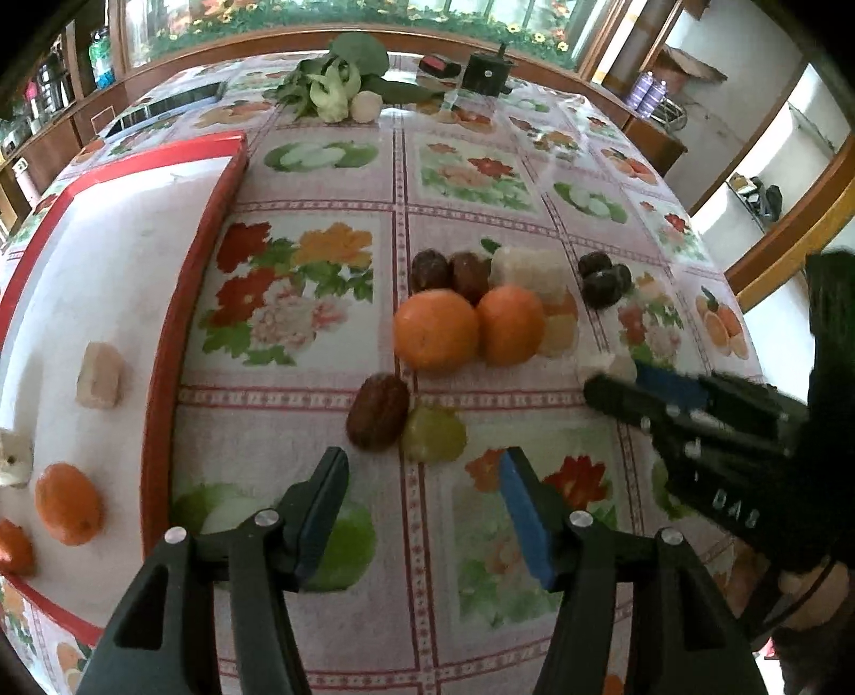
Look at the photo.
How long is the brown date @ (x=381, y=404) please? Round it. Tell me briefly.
About 3 cm, I think.
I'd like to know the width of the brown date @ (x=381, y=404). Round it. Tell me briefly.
About 2 cm, judging by the image.
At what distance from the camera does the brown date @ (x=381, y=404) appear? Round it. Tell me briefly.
The camera is 12 cm from the brown date @ (x=381, y=404).
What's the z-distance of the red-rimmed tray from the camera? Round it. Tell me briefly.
The camera is 10 cm from the red-rimmed tray.
